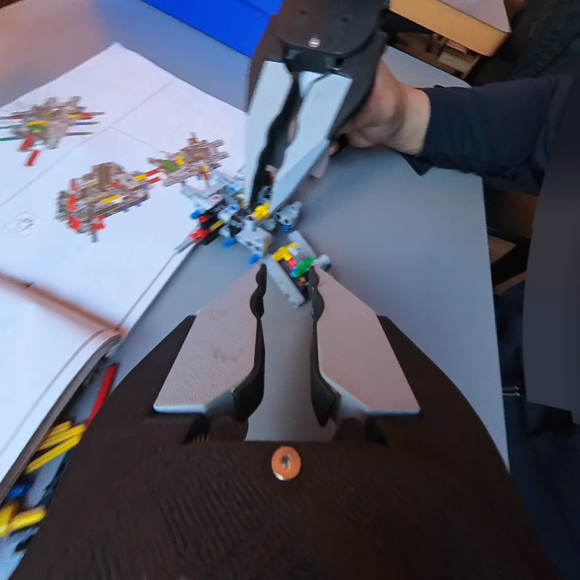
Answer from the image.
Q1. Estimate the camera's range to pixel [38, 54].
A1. 9.5 inches.

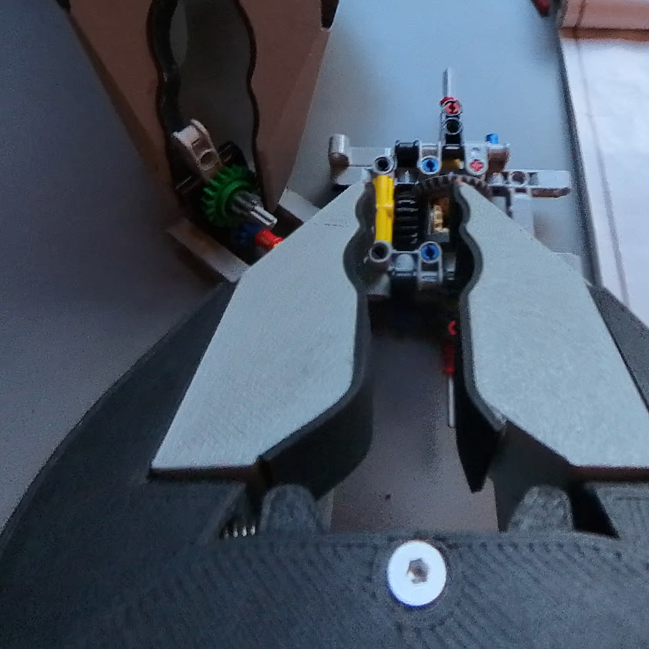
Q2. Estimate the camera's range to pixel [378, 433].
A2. 6.5 inches.

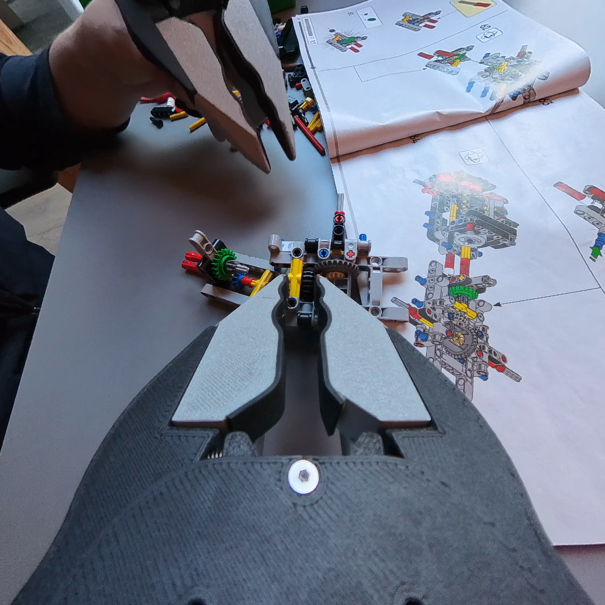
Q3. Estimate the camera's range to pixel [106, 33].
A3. 7.5 inches.

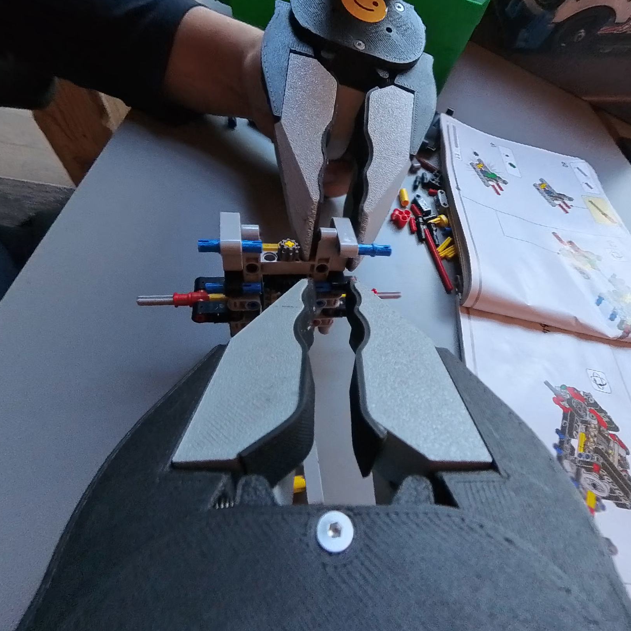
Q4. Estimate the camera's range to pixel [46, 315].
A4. 7.5 inches.

